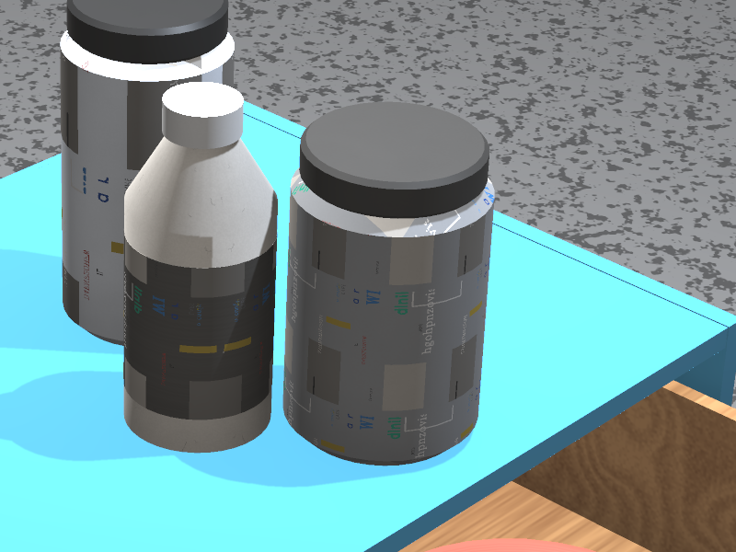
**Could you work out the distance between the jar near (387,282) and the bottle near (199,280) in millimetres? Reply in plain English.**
The 3D distance between the jar near (387,282) and the bottle near (199,280) comes to 71 mm.

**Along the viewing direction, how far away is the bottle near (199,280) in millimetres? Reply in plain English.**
The camera depth at the bottle near (199,280) is 1044 mm.

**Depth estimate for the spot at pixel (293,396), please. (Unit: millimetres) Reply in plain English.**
The spot at pixel (293,396) has a depth from the camera of 1082 mm.

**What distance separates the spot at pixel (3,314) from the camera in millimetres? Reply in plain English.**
The camera depth at the spot at pixel (3,314) is 1167 mm.

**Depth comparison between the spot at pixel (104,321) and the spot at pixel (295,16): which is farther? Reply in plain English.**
Between the spot at pixel (104,321) and the spot at pixel (295,16), the one lying at greater depth is the spot at pixel (295,16).

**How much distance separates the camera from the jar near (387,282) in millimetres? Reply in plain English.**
From where the picture was taken, the jar near (387,282) is about 1033 mm away.

